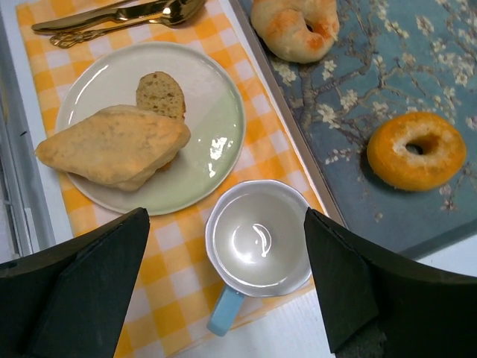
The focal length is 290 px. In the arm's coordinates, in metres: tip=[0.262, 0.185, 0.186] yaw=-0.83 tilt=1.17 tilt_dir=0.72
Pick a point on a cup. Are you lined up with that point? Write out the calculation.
Cup: at (256, 244)
Spot straight below the gripper: (225, 231)
Error right in the picture ≈ 0.031 m
Error up in the picture ≈ -0.003 m
Picture right, in the arm's axes = (cos(yaw), sin(yaw)) = (cos(-0.83), sin(-0.83)) = (0.675, -0.738)
Picture up, in the arm's axes = (-sin(yaw), cos(yaw)) = (0.738, 0.675)
Move = error right × picture right + error up × picture up = 0.031 × (0.675, -0.738) + (-0.003) × (0.738, 0.675) = (0.019, -0.025) m
Target = tip + move = (0.262, 0.185) + (0.019, -0.025) = (0.281, 0.160) m
Length of the move = √(0.019² + (-0.025)²) = 0.031 m
Lined up (within 0.02 m)? 0.031 ≥ 0.02, so no
